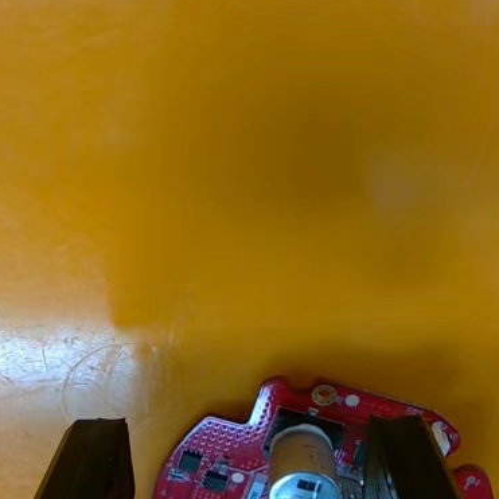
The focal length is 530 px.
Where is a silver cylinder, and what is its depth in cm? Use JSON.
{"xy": [301, 468], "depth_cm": 11.5}
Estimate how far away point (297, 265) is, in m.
0.121
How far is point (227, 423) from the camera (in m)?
0.131
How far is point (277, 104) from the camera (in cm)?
10.8
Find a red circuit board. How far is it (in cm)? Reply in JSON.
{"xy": [238, 456], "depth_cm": 13.2}
